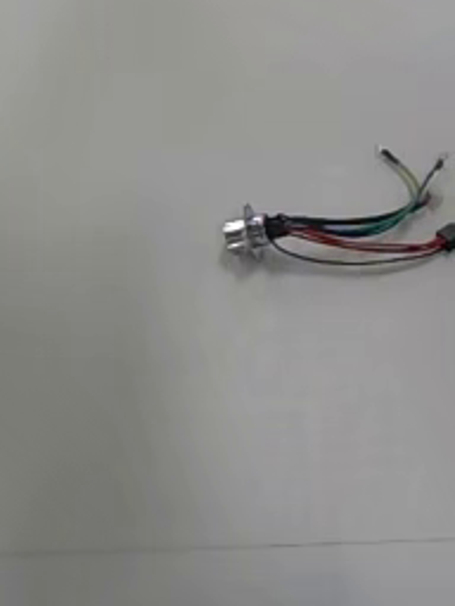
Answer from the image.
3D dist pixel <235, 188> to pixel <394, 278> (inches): 5.9
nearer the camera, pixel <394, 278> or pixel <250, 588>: pixel <250, 588>
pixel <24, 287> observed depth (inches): 26.2
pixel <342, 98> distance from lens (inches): 30.5
